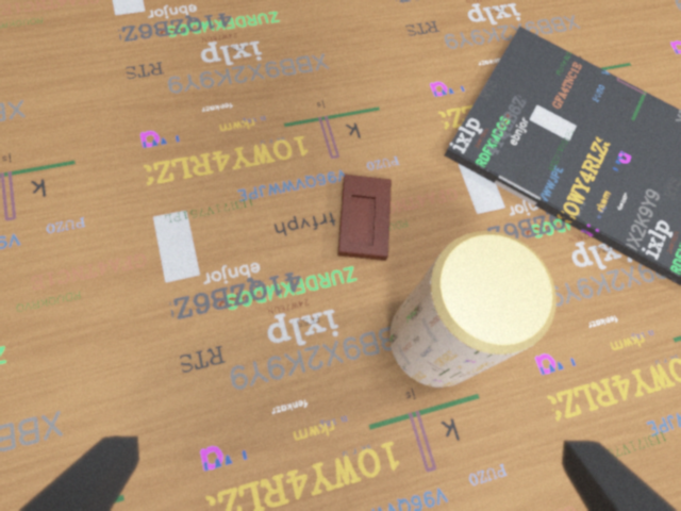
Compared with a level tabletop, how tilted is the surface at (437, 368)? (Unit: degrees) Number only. 90
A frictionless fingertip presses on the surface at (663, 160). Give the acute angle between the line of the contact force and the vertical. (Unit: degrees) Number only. 0
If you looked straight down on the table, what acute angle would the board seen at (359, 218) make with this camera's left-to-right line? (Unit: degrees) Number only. 86
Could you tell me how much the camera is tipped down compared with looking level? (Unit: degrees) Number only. 68
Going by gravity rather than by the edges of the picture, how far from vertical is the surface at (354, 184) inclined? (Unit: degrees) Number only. 90
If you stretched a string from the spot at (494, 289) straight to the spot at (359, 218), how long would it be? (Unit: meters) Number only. 0.155
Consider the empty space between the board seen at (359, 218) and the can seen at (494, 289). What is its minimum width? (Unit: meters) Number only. 0.033
